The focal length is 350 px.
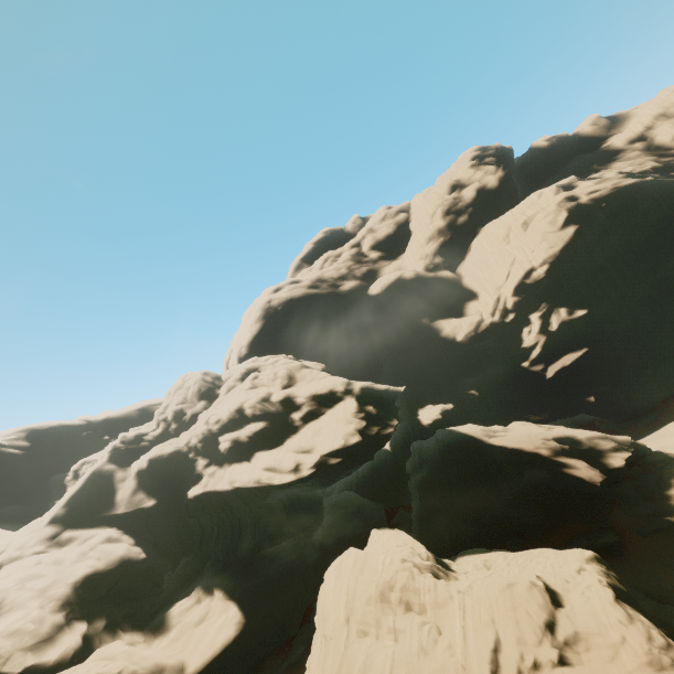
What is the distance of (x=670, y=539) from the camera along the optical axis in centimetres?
2285

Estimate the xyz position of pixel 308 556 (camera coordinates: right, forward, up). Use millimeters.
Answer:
(-2801, 33596, -21175)

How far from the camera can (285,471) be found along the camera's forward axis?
2852 centimetres

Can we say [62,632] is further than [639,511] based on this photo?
No

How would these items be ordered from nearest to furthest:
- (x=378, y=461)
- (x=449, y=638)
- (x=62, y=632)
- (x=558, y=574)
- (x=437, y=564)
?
(x=449, y=638) → (x=558, y=574) → (x=437, y=564) → (x=62, y=632) → (x=378, y=461)

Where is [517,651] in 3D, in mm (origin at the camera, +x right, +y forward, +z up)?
(6203, 12082, -10825)

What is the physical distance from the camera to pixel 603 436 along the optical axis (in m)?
33.5

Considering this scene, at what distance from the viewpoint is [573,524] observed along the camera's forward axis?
2718cm

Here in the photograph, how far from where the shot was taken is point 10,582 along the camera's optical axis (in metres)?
25.7

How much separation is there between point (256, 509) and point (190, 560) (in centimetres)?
811

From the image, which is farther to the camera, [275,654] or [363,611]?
[275,654]

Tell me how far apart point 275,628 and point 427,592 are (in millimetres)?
17895

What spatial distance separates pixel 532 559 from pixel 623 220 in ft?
204

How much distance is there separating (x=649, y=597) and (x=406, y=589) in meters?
14.7

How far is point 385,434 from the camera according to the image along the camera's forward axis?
94.6 ft

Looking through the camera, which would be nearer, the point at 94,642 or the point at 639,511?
the point at 94,642

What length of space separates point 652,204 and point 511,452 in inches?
2105

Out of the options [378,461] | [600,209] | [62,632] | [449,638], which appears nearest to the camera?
[449,638]

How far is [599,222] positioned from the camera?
5952 centimetres

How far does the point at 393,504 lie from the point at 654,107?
99.1 m

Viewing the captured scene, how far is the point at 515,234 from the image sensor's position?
66.4 m

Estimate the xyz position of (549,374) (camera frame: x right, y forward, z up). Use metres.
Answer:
(34.54, 57.96, -6.19)

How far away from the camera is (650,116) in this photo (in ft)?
254
